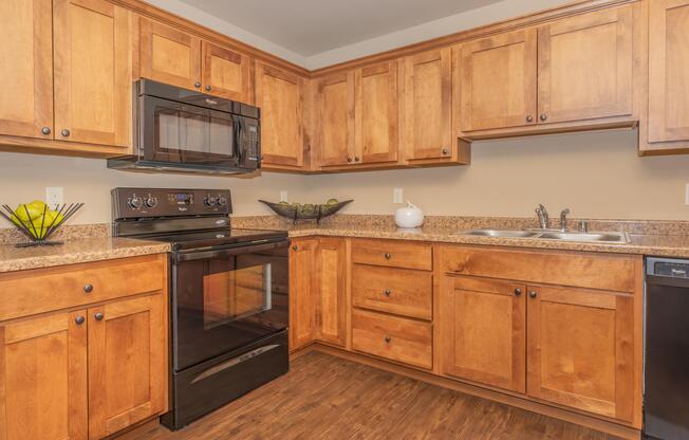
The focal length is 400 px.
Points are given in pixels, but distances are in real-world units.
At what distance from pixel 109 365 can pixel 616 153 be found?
2.82 m

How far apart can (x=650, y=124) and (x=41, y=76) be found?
2849 millimetres

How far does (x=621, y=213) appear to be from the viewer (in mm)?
2299

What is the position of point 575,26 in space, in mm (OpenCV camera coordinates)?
(1233, -1030, 2139)

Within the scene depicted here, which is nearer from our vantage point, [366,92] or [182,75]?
[182,75]

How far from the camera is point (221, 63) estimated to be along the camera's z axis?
8.20 ft

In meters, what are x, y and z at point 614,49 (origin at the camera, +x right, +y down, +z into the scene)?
(1.38, -0.87, 2.05)

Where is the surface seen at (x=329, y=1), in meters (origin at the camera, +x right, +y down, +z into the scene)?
(-0.10, -1.42, 2.60)

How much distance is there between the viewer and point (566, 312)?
192cm

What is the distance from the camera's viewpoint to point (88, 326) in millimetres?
1643

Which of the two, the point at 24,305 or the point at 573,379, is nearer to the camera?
the point at 24,305

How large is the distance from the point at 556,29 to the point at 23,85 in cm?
261

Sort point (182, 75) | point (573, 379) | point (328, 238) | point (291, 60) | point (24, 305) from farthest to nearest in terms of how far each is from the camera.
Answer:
point (291, 60), point (328, 238), point (182, 75), point (573, 379), point (24, 305)

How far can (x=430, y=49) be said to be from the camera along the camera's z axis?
8.55 ft

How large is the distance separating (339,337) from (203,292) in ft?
3.51

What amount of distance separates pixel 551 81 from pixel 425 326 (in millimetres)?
1543

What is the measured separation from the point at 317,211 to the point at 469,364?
1.63 m

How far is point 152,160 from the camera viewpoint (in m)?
2.12

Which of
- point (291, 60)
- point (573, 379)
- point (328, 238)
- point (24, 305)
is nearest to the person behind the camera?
point (24, 305)

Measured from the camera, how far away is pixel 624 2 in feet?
6.65

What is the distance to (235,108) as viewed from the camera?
2520 mm

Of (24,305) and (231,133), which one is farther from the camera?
(231,133)

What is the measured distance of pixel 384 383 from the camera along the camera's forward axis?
2.41 meters
